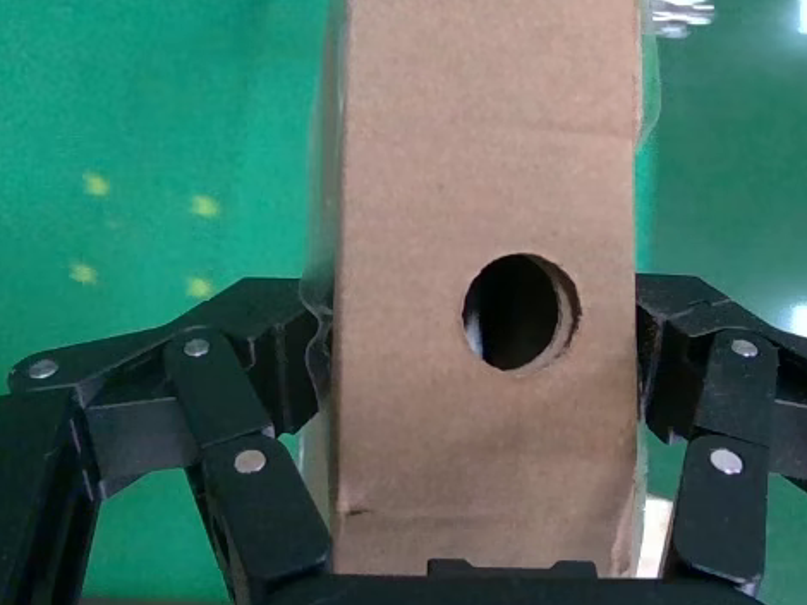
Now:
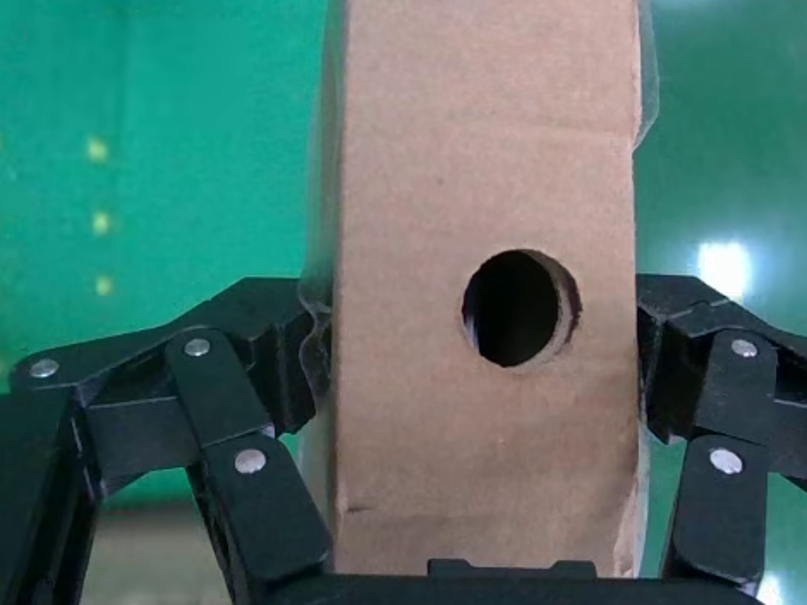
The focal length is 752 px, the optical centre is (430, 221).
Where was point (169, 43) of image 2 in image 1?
[295, 88]
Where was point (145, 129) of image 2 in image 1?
[260, 183]
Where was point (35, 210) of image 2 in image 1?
[137, 263]
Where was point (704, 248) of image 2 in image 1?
out of view
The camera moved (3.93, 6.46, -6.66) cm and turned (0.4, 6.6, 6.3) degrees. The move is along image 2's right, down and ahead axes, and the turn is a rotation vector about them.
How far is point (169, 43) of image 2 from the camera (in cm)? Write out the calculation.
Match in image 1: (295, 88)
Lens distortion: small
With the camera's turn undone = (295, 88) rotated by (-0.4, -6.6, -6.3) degrees = (190, 111)
Disparity in y = 111 − 43 = 68 px
Pixels from centre = 111 − 221 = -110 px
Depth = (focal length × move down − pixels from centre × move ahead) ÷ disparity = (752 × 6.46 − (-110) × (-6.66)) ÷ 68 = (4857.92 − 732.6) ÷ 68 = 4125.32 ÷ 68 = 60.7 cm
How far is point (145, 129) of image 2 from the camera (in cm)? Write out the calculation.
Match in image 1: (260, 183)
Lens distortion: small
With the camera's turn undone = (260, 183) rotated by (-0.4, -6.6, -6.3) degrees = (163, 211)
Disparity in y = 211 − 129 = 82 px
Pixels from centre = 211 − 221 = -10 px
Depth = (focal length × move down − pixels from centre × move ahead) ÷ disparity = (752 × 6.46 − (-10) × (-6.66)) ÷ 82 = (4857.92 − 66.6) ÷ 82 = 4791.32 ÷ 82 = 58.4 cm
